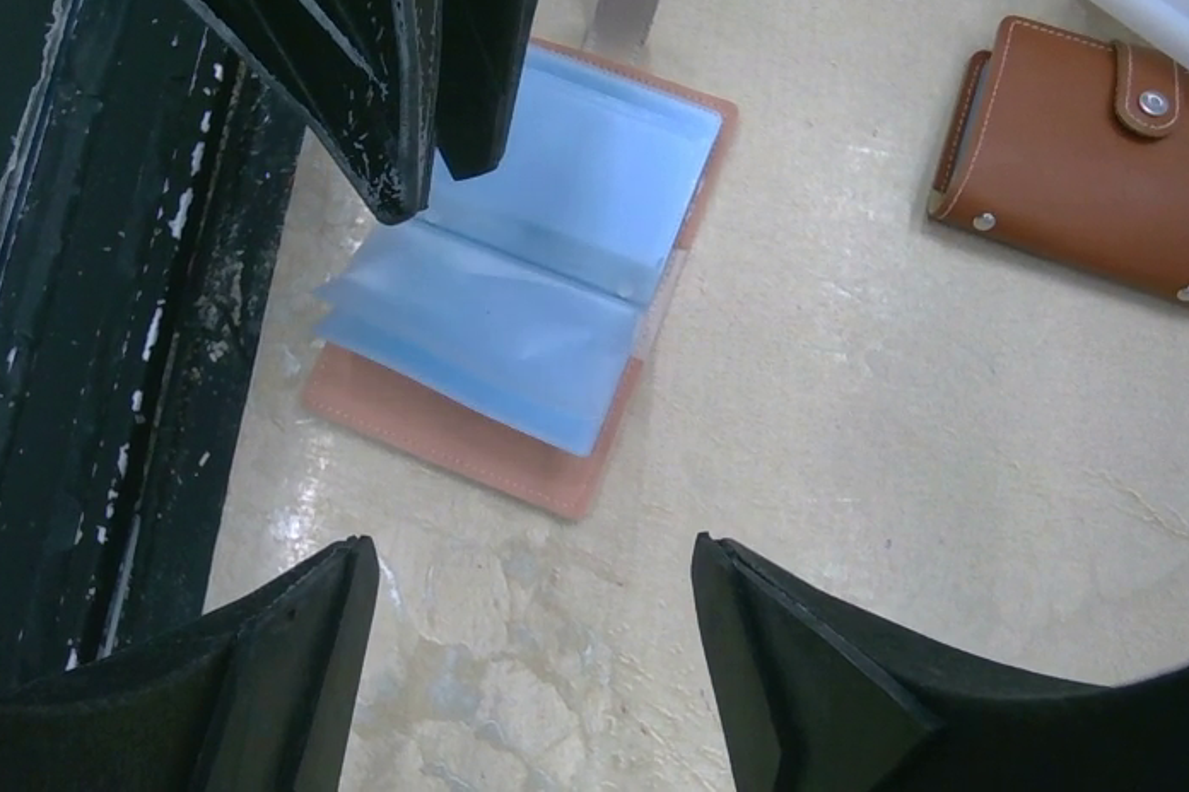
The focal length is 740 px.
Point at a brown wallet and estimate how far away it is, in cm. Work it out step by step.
Position in the image: (1097, 168)
Edges: (1080, 267), (1154, 51)
Size in the image = sqrt((1154 - 1080)^2 + (267 - 51)^2) = 228 px
Physical size: about 7.8 cm
Depth = focal length * physical size / size in the image = 740 * 7.8 / 228 = 25.3 cm
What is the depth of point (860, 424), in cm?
25.4
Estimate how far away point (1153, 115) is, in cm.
24.6
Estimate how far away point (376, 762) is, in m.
0.239
